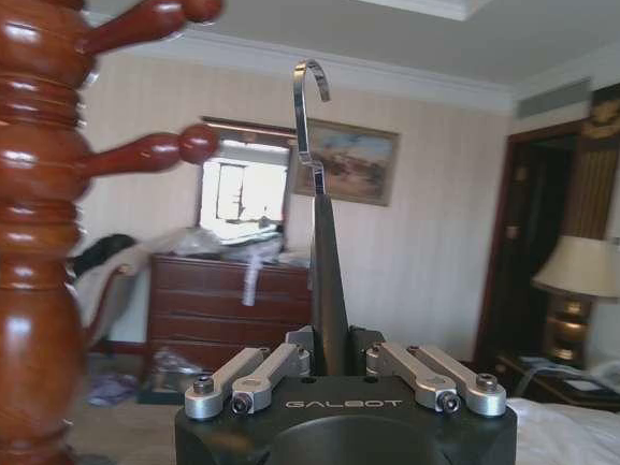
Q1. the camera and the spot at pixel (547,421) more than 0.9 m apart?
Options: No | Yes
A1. Yes

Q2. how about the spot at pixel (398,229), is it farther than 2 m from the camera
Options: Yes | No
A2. Yes

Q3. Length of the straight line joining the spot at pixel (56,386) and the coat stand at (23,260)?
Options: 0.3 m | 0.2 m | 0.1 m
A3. 0.1 m

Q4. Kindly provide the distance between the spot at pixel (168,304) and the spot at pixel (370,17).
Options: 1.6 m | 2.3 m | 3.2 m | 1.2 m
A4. 2.3 m

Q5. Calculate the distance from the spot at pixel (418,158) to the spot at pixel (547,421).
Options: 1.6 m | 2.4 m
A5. 2.4 m

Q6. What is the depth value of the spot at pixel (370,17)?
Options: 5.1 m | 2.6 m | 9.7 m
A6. 2.6 m

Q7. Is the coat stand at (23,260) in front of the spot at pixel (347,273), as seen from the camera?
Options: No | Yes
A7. Yes

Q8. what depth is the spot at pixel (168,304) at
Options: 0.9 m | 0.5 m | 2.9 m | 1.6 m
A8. 2.9 m

